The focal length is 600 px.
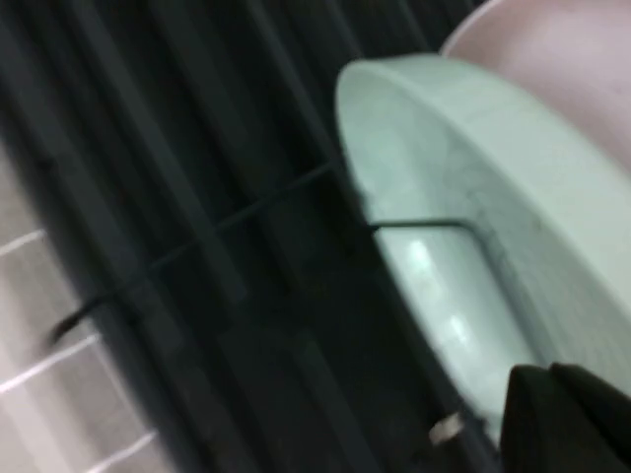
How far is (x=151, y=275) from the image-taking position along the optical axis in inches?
10.12

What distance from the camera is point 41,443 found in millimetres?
246

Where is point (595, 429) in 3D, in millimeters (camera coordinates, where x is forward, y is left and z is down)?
(91, -42, 27)

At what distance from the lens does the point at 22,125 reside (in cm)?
24.2

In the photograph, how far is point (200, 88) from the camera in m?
0.262

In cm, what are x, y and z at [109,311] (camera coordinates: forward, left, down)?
(25.3, 8.6, 2.6)

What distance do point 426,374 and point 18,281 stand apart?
18.4cm

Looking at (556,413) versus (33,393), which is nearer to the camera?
(556,413)

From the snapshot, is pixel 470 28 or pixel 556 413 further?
pixel 470 28

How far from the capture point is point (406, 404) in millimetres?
283

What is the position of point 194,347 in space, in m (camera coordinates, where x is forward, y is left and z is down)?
(0.262, 0.052, 0.043)

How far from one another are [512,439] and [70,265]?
0.639ft

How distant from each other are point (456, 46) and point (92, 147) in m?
0.165

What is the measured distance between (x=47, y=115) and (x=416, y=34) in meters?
0.170

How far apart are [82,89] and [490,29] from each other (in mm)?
183

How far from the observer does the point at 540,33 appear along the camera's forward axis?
0.289 m

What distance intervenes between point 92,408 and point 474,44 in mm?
232

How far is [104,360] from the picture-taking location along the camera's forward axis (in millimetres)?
253

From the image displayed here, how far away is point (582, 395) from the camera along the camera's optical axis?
101 mm

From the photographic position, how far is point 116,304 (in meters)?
0.253

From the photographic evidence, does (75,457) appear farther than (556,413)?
Yes
